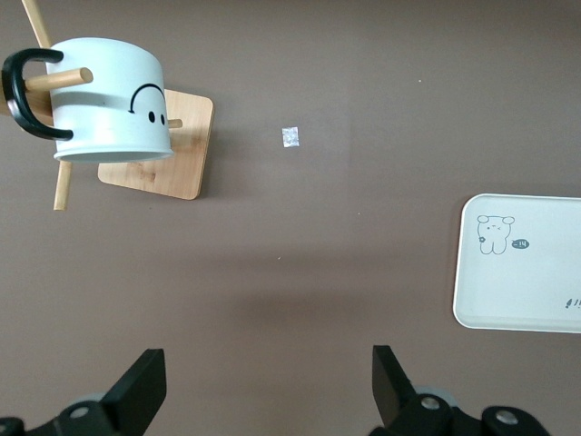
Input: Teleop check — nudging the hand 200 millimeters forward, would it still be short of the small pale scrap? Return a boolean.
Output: true
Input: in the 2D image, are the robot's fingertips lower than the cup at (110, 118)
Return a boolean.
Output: true
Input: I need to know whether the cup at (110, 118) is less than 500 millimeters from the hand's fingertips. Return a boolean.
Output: true
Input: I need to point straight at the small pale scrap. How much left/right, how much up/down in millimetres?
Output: right: 3, up: 168
